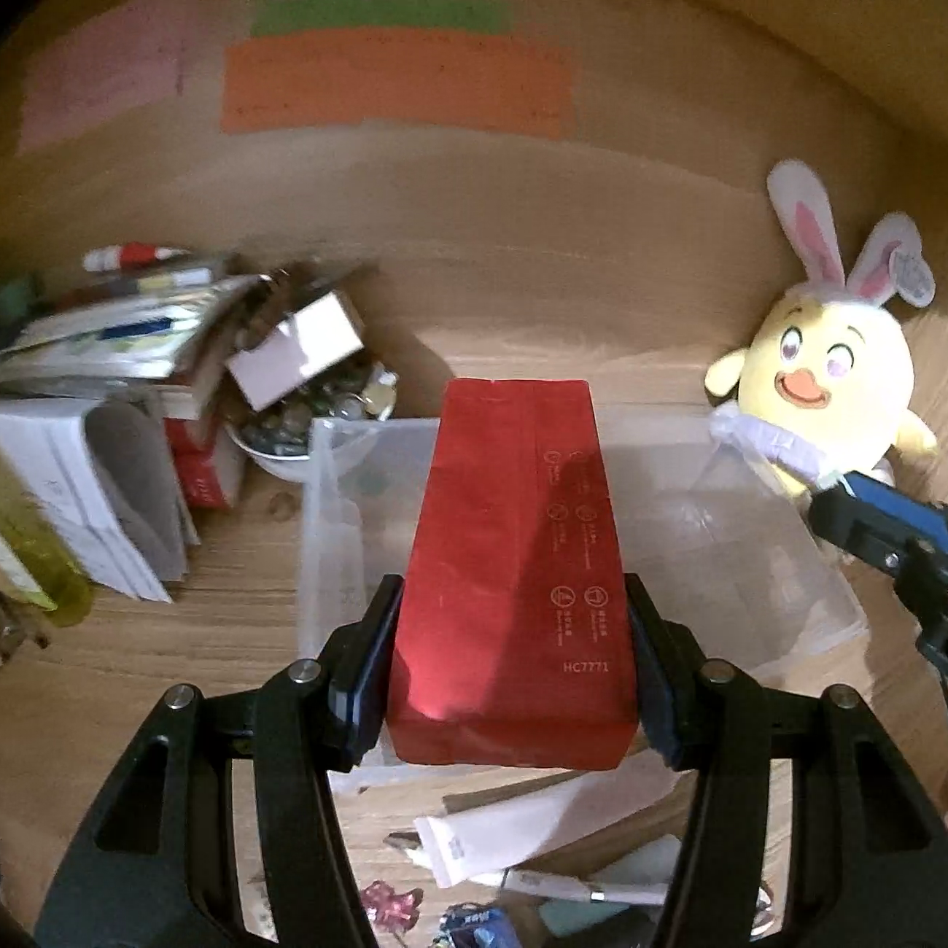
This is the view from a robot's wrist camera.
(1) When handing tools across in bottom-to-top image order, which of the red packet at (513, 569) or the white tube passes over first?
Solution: the white tube
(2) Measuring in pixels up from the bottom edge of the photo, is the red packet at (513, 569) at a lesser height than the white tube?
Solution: no
